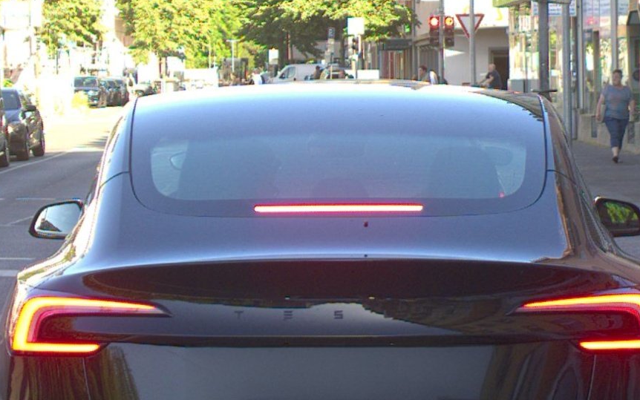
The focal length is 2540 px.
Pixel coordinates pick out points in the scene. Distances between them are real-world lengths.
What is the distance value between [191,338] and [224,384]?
176 millimetres

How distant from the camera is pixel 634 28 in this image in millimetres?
48982

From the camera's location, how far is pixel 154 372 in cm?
574

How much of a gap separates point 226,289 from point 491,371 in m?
0.63

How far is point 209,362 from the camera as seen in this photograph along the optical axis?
5.70m

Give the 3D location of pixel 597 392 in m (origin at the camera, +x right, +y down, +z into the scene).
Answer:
(0.61, 0.42, 5.66)

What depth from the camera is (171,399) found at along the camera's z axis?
5.81m

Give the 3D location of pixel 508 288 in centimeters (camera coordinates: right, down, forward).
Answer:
(43, 20, 578)

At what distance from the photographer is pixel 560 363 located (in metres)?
5.63

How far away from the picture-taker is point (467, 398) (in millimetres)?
5777

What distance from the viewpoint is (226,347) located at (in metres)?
5.77

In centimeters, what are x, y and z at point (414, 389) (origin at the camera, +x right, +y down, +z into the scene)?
(21, 42, 576)

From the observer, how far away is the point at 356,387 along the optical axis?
5779mm

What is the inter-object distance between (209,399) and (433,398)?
1.67 ft

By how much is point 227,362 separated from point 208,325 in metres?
0.13

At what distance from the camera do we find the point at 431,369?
18.7 ft
